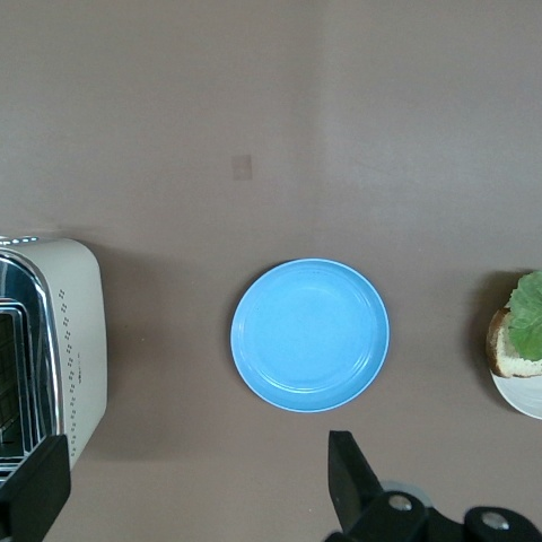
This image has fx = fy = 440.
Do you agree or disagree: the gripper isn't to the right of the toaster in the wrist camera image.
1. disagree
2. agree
1
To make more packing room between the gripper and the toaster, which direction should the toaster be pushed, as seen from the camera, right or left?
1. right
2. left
2
